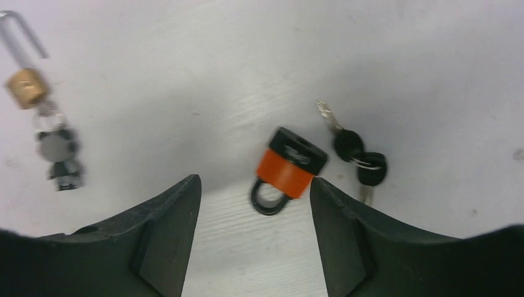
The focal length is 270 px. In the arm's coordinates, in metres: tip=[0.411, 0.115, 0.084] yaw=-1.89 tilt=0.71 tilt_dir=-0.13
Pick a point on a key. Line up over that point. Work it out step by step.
Key: at (372, 164)
Spot straight below the gripper: (268, 158)
Offset right in the picture ≈ 0.079 m
Offset up in the picture ≈ -0.004 m
Picture right, in the arm's axes = (cos(yaw), sin(yaw)) = (cos(-1.89), sin(-1.89)) = (-0.314, -0.949)
Picture up, in the arm's axes = (-sin(yaw), cos(yaw)) = (0.949, -0.314)
Move = offset right × picture right + offset up × picture up = 0.079 × (-0.314, -0.949) + (-0.004) × (0.949, -0.314) = (-0.029, -0.074) m
Goal = tip + move = (0.411, 0.115) + (-0.029, -0.074) = (0.382, 0.041) m
Distance to move = √((-0.029)² + (-0.074)²) = 0.079 m
Already lined up (within 0.02 m)? 0.079 ≥ 0.02, so no
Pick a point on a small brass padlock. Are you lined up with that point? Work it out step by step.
Small brass padlock: at (26, 85)
Spot straight below the gripper: (268, 158)
Offset right in the picture ≈ -0.221 m
Offset up in the picture ≈ 0.057 m
Picture right, in the arm's axes = (cos(yaw), sin(yaw)) = (cos(-1.89), sin(-1.89)) = (-0.314, -0.949)
Picture up, in the arm's axes = (-sin(yaw), cos(yaw)) = (0.949, -0.314)
Move = offset right × picture right + offset up × picture up = -0.221 × (-0.314, -0.949) + 0.057 × (0.949, -0.314) = (0.123, 0.192) m
Goal = tip + move = (0.411, 0.115) + (0.123, 0.192) = (0.534, 0.307) m
Distance to move = √(0.123² + 0.192²) = 0.228 m
Lined up (within 0.02 m)? 0.228 ≥ 0.02, so no
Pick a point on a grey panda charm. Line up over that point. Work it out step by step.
Grey panda charm: at (59, 145)
Spot straight below the gripper: (268, 158)
Offset right in the picture ≈ -0.193 m
Offset up in the picture ≈ 0.004 m
Picture right, in the arm's axes = (cos(yaw), sin(yaw)) = (cos(-1.89), sin(-1.89)) = (-0.314, -0.949)
Picture up, in the arm's axes = (-sin(yaw), cos(yaw)) = (0.949, -0.314)
Move = offset right × picture right + offset up × picture up = -0.193 × (-0.314, -0.949) + 0.004 × (0.949, -0.314) = (0.064, 0.182) m
Goal = tip + move = (0.411, 0.115) + (0.064, 0.182) = (0.475, 0.297) m
Distance to move = √(0.064² + 0.182²) = 0.193 m
Already lined up (within 0.02 m)? 0.193 ≥ 0.02, so no
